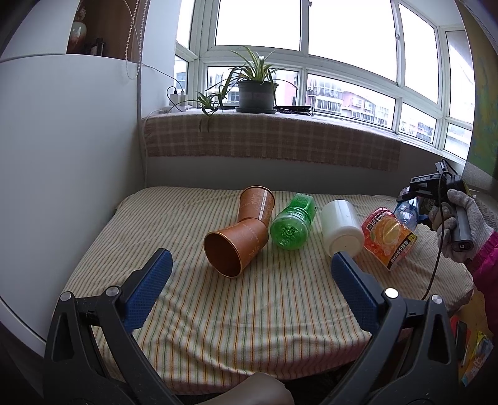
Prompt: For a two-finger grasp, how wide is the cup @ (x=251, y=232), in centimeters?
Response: 6.0 centimeters.

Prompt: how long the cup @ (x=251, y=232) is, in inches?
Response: 3.9 inches.

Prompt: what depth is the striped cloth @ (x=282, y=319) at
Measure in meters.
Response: 0.205 meters.

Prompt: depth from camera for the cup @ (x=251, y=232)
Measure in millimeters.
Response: 276 millimeters.

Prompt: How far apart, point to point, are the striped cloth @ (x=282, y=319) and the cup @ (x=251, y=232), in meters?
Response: 0.131 meters.

